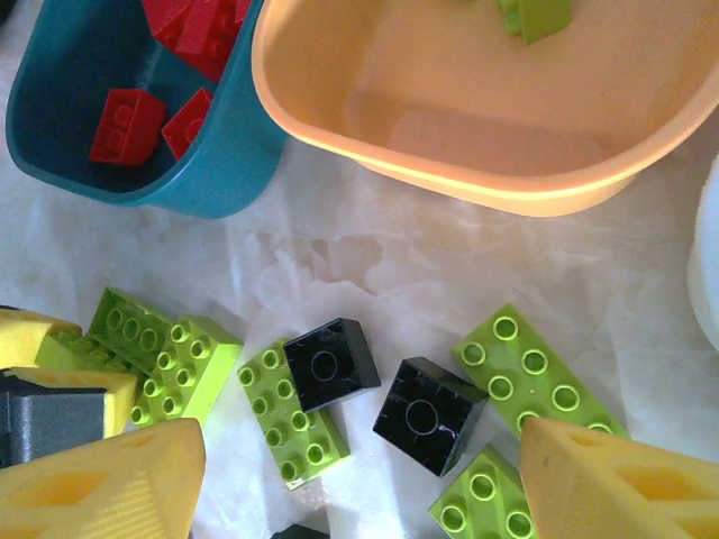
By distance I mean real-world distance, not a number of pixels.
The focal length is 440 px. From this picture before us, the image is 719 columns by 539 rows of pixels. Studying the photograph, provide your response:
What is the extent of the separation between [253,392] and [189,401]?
0.03 meters

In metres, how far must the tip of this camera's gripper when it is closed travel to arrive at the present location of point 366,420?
0.11

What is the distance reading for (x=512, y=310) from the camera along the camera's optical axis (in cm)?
17.4

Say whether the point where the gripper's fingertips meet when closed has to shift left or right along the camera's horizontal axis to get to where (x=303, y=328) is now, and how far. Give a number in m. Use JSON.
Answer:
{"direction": "left", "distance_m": 0.029}

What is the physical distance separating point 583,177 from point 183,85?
0.26 m

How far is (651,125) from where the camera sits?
0.547ft

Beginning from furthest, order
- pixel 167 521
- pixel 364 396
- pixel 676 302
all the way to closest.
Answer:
1. pixel 364 396
2. pixel 676 302
3. pixel 167 521

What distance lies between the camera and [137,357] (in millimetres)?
250

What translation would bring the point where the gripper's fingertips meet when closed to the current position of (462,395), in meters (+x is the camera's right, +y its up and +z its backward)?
(0.036, -0.008, -0.065)

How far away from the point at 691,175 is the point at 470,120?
0.09 m

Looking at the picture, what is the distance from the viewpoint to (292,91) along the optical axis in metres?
0.19

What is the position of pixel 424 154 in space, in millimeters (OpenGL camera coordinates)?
(30, 56, -208)

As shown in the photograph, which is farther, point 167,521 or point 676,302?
point 676,302

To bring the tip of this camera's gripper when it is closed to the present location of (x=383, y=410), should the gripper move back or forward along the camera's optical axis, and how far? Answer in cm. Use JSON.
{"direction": "forward", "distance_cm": 8.1}

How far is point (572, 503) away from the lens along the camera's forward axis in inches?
2.88

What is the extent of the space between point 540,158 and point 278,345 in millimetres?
146

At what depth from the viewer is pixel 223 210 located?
0.766 ft

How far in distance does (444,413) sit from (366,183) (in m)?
0.12

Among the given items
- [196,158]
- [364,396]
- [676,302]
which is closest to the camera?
[676,302]

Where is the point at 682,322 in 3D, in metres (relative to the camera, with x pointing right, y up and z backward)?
(0.117, -0.018, -0.158)

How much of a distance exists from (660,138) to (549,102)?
0.09 metres

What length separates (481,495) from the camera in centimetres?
15.5

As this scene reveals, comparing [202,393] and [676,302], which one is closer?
[676,302]

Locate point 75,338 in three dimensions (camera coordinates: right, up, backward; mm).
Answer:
(-169, -38, -261)

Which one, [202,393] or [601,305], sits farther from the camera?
[202,393]

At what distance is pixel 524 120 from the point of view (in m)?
0.19

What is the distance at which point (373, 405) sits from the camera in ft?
0.66
